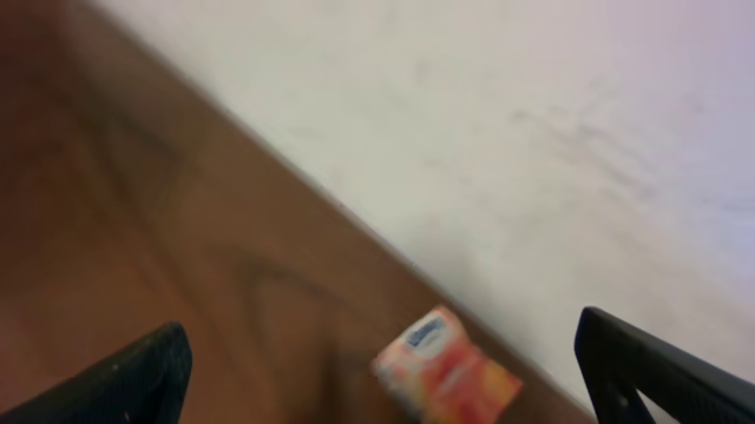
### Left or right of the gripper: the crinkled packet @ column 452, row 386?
Pretty sure it's right.

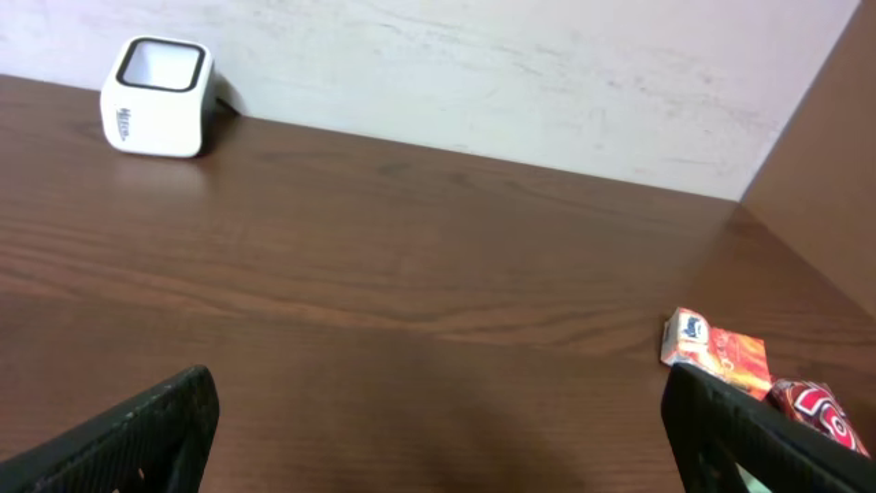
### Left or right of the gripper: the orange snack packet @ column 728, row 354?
Pretty sure it's right.

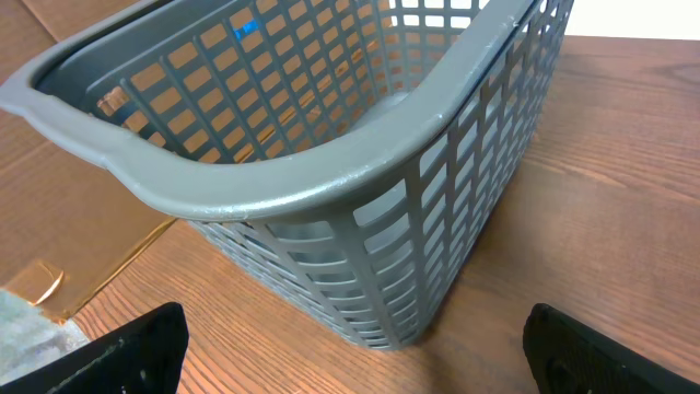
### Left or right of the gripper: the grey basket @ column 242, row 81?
Pretty sure it's left.

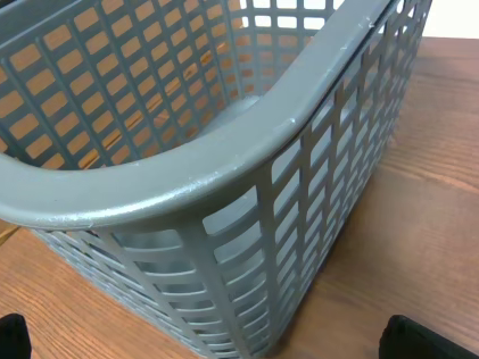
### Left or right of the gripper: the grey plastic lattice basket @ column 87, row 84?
Pretty sure it's left.

